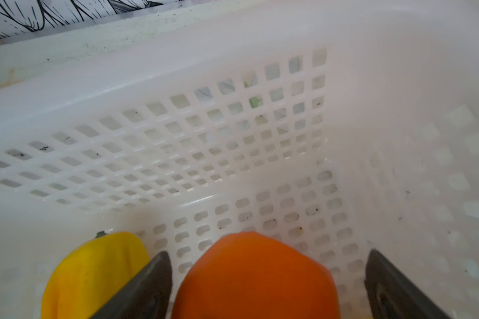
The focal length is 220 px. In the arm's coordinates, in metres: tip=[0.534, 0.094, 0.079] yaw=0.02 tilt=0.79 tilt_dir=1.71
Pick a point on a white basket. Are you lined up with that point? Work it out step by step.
White basket: pixel (181, 170)
Where the gripper would land if lowered vertically: (276, 245)
Offset right in the image ≈ -0.057 m
Offset up in the image ≈ 0.044 m
Image right, in the arm's axes = (cos(yaw), sin(yaw)) = (cos(0.02), sin(0.02)) = (1.000, 0.020)
Image up, in the arm's axes = (-sin(yaw), cos(yaw)) = (-0.020, 1.000)
Move = offset right × image right + offset up × image up = -0.057 × (1.000, 0.020) + 0.044 × (-0.020, 1.000) = (-0.058, 0.043) m
Goal = tip + move = (0.534, 0.094) + (-0.058, 0.043) = (0.476, 0.137) m
Length of the move = √((-0.058)² + 0.043²) = 0.072 m
Lined up (within 0.02 m)? 0.072 ≥ 0.02, so no
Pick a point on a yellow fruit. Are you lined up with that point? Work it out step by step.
Yellow fruit: pixel (107, 261)
Where the gripper would land if lowered vertically: (276, 245)
Offset right in the image ≈ -0.091 m
Offset up in the image ≈ -0.003 m
Image right, in the arm's axes = (cos(yaw), sin(yaw)) = (cos(0.02), sin(0.02)) = (1.000, 0.020)
Image up, in the arm's axes = (-sin(yaw), cos(yaw)) = (-0.020, 1.000)
Move = offset right × image right + offset up × image up = -0.091 × (1.000, 0.020) + (-0.003) × (-0.020, 1.000) = (-0.091, -0.005) m
Goal = tip + move = (0.534, 0.094) + (-0.091, -0.005) = (0.443, 0.089) m
Length of the move = √((-0.091)² + (-0.005)²) = 0.091 m
Lined up (within 0.02 m)? 0.091 ≥ 0.02, so no
